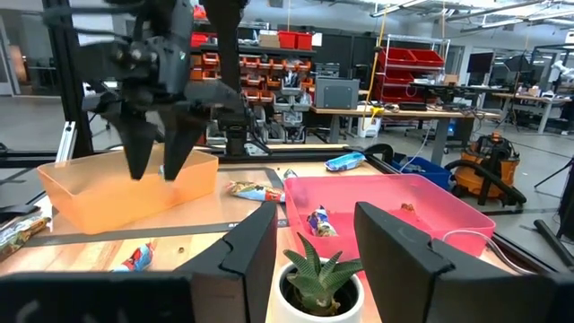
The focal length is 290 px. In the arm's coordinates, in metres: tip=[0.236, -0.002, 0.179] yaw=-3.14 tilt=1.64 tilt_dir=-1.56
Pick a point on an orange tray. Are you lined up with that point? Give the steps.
Orange tray: pixel (102, 200)
Spot straight below the gripper: below the image
Offset right in the image ≈ -0.274 m
Offset up in the image ≈ 0.278 m
Image right, in the arm's axes = (cos(yaw), sin(yaw)) = (cos(-3.14), sin(-3.14)) = (-1.000, -0.002)
Image up, in the arm's axes = (-sin(yaw), cos(yaw)) = (0.002, -1.000)
Move = offset right * image right + offset up * image up = -0.274 * (-1.000, -0.002) + 0.278 * (0.002, -1.000) = (0.275, -0.277) m
Goal = tip + move = (0.236, -0.002) + (0.275, -0.277) = (0.511, -0.279) m
Length of the move = sqrt(0.275^2 + (-0.277)^2) = 0.390 m
Lined up (within 0.02 m)? 0.390 >= 0.02, so no
